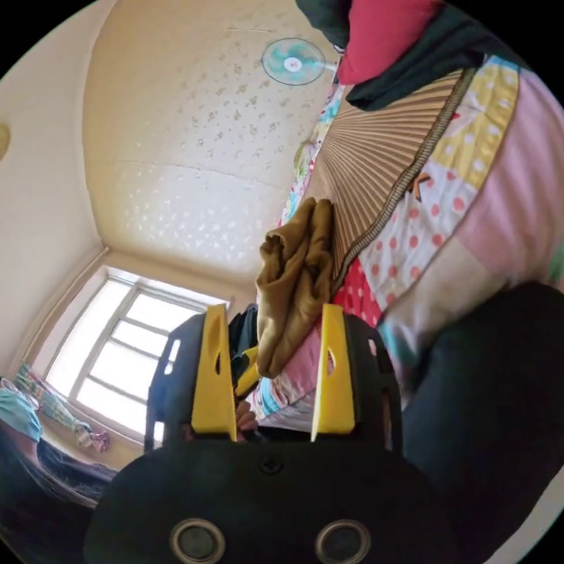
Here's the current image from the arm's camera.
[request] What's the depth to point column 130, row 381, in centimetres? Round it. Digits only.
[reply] 174
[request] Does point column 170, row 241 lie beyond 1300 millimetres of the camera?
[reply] Yes
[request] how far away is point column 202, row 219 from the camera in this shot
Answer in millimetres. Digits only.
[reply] 2167
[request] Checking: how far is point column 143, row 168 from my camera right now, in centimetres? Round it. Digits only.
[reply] 168
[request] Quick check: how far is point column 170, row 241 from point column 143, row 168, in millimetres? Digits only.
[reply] 1009
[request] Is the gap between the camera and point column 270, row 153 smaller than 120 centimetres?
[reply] No
